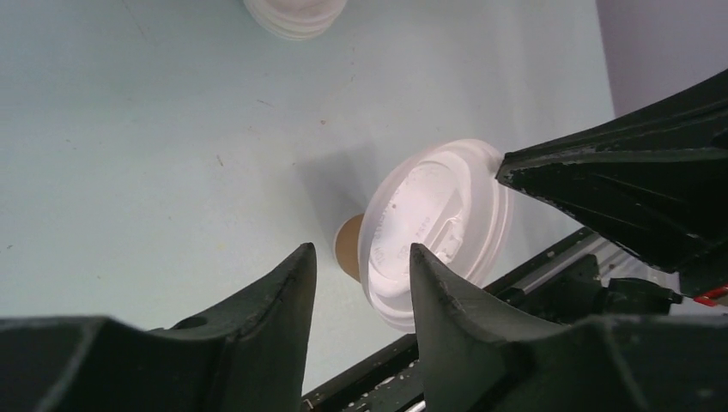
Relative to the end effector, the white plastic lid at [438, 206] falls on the right.
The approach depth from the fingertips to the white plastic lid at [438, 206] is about 2.7 cm.
